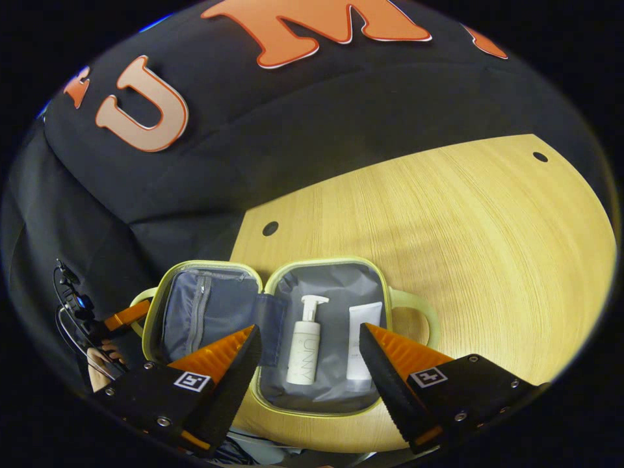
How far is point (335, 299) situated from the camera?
344 millimetres

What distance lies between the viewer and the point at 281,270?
1.263 feet

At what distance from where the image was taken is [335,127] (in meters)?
0.418

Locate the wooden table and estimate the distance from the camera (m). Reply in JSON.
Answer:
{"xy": [472, 227], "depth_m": 0.341}

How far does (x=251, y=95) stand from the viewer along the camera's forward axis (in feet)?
1.056

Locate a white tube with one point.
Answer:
[357,358]

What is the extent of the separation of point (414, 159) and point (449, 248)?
321mm

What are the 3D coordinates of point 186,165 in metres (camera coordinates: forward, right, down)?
(0.459, -0.334, -0.213)

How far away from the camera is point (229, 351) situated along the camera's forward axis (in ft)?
0.323

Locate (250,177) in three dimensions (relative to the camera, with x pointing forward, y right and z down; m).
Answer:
(0.545, -0.169, -0.178)

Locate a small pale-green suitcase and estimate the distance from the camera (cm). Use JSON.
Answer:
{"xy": [329, 303], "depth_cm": 34.3}

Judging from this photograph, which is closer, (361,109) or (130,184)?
(361,109)

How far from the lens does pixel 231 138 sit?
0.413m

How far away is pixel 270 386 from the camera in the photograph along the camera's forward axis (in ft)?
0.843

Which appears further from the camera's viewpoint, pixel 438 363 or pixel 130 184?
pixel 130 184

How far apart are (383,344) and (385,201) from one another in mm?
428

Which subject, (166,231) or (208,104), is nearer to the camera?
(208,104)

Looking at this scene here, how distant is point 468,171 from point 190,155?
2.351 feet

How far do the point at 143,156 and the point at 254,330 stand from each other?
58.1cm

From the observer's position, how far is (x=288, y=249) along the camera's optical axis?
0.525 m

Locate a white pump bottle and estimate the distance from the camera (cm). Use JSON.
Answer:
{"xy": [305, 344], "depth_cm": 27.6}
